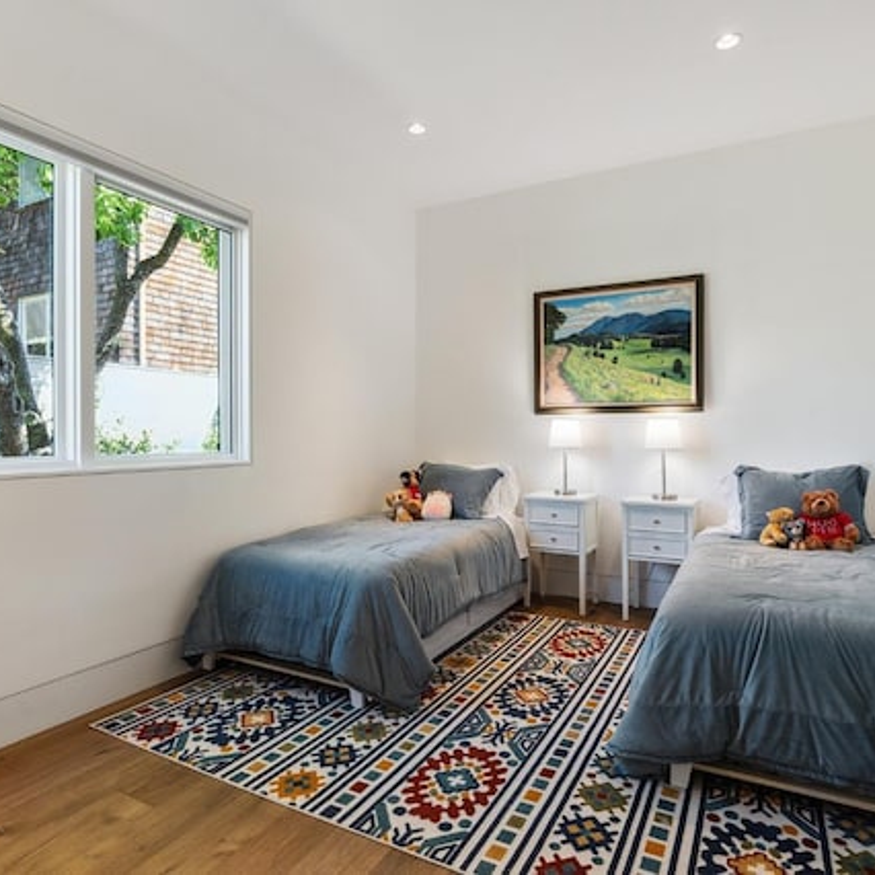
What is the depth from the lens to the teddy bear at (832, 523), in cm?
289.6
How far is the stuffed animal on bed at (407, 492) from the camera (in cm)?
395.5
